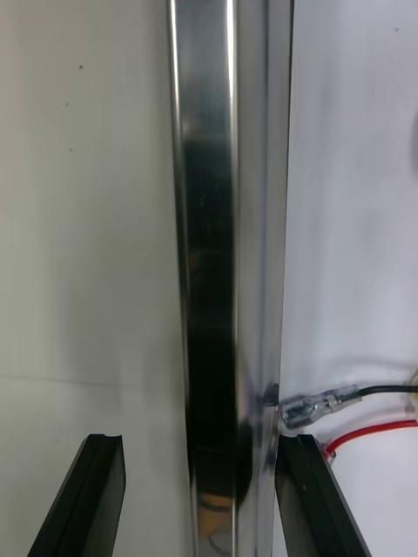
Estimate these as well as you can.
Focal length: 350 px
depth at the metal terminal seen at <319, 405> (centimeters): 10.1
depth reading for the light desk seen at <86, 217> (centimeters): 9.4
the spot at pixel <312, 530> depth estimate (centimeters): 7.1
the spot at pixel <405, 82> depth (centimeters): 7.4
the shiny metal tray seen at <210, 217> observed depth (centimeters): 6.0
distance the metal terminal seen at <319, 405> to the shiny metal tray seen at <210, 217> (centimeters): 7.1
